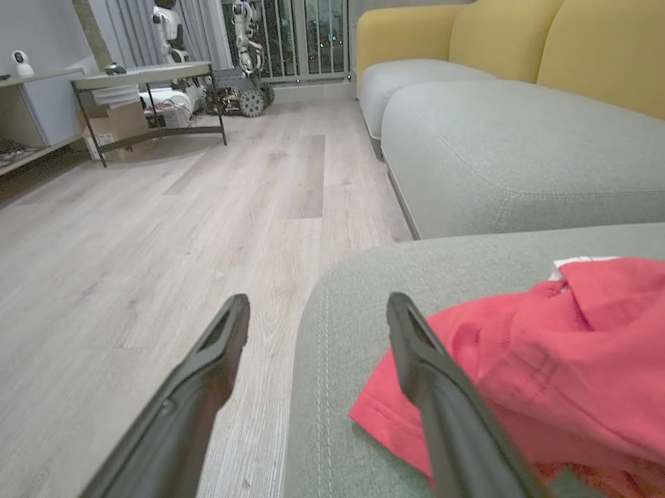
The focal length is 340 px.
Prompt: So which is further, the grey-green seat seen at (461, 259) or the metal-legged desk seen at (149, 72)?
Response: The metal-legged desk is farther.

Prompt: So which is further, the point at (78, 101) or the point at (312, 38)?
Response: The point at (312, 38) is farther.

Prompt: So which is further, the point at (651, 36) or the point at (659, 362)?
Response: The point at (651, 36) is farther.

